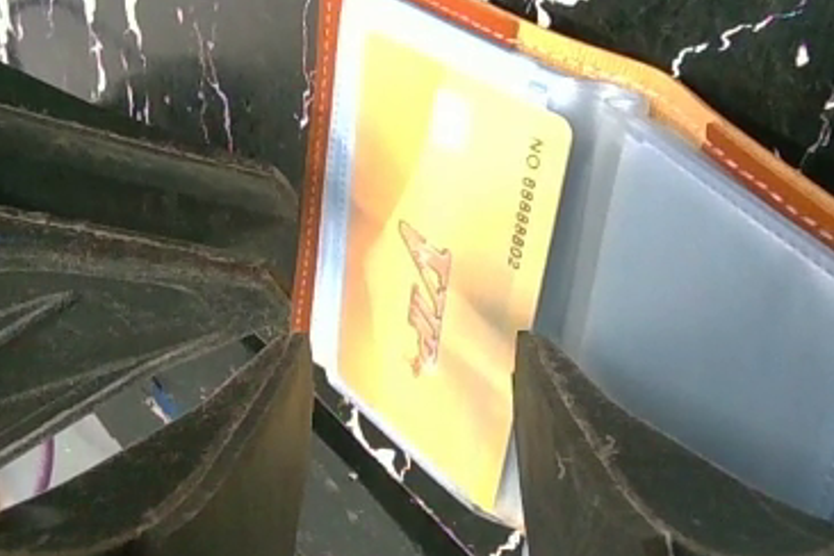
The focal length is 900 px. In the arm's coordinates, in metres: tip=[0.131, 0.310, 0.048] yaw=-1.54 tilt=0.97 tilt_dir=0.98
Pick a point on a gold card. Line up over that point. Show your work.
Gold card: at (431, 254)
Spot straight below the gripper: (503, 321)
Offset right in the picture ≈ -0.020 m
Offset up in the picture ≈ 0.007 m
Picture right, in the arm's axes = (cos(yaw), sin(yaw)) = (cos(-1.54), sin(-1.54)) = (0.031, -1.000)
Picture up, in the arm's axes = (-sin(yaw), cos(yaw)) = (1.000, 0.031)
Move = offset right × picture right + offset up × picture up = -0.020 × (0.031, -1.000) + 0.007 × (1.000, 0.031) = (0.006, 0.020) m
New position = tip + move = (0.131, 0.310) + (0.006, 0.020) = (0.137, 0.330) m
Length of the move = √(0.006² + 0.020²) = 0.021 m
Lined up to begin with (within 0.02 m)? 0.021 ≥ 0.02, so no
